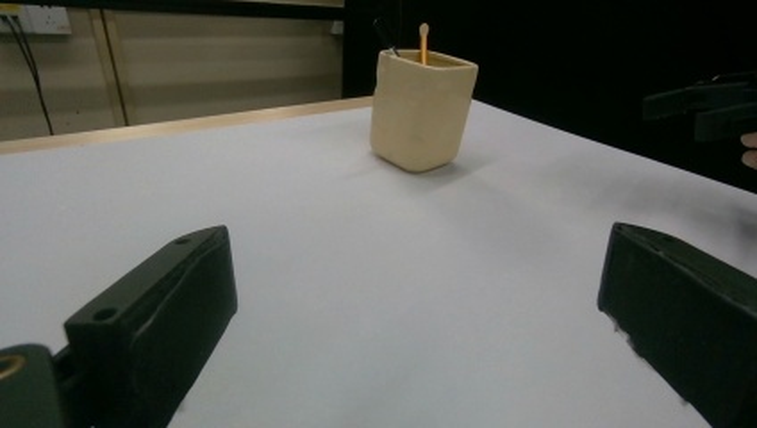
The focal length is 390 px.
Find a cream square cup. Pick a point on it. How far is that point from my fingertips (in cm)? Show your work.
Where the fingertips would meet: pixel (412, 240), depth ≈ 11.4 cm
Cream square cup: pixel (424, 93), depth ≈ 36.6 cm
Ahead = object depth − fingertip depth = 36.6 − 11.4 = 25.2 cm
Right of the fingertips ≈ 3.3 cm
Down from the fingertips ≈ -12.2 cm
Distance = √(ahead² + right² + down²) = √(25.2² + 3.3² + (-12.2)²) = 28.2 cm
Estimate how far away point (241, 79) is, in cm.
156.0
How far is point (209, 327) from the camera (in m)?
0.077
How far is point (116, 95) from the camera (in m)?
1.281
